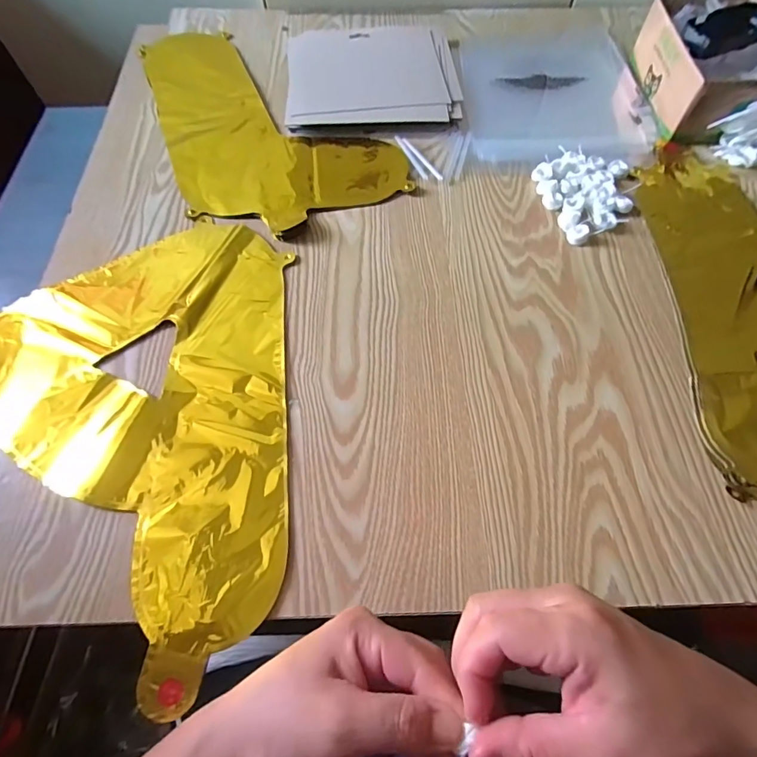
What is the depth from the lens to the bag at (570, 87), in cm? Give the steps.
Edge pixels: (464, 108), (650, 108)
Physical size parallel to the image plane ≈ 24.0 cm
Size in pixels = 650 - 464 = 186 px
Focal length ≈ 450 px
Depth = focal length * physical size / size in pixels = 450 * 24.0 / 186 = 58.1 cm
